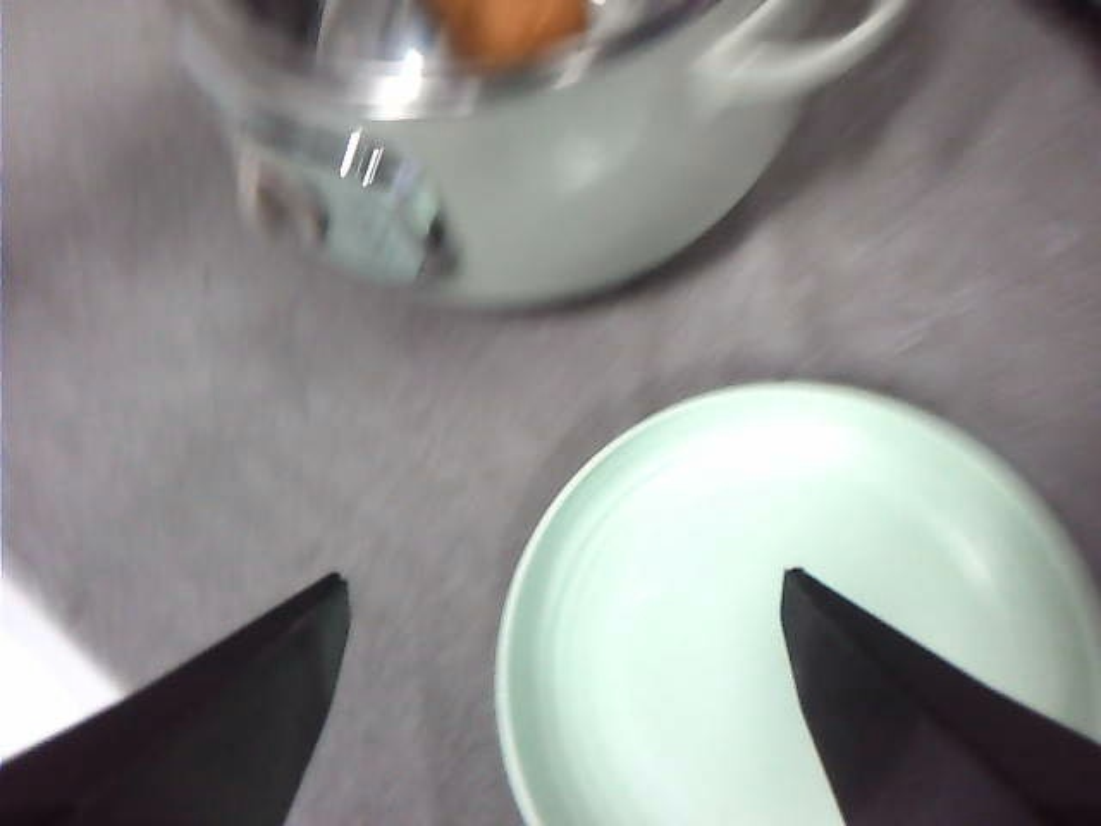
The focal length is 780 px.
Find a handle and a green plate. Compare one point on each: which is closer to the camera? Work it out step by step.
Handle: pixel (750, 64), depth ≈ 23.4 cm
Green plate: pixel (647, 706), depth ≈ 28.1 cm
Compare the depths: 23.4 < 28.1
Answer: handle
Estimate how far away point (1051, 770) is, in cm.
7.2
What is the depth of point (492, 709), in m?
0.295
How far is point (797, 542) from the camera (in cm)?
29.2
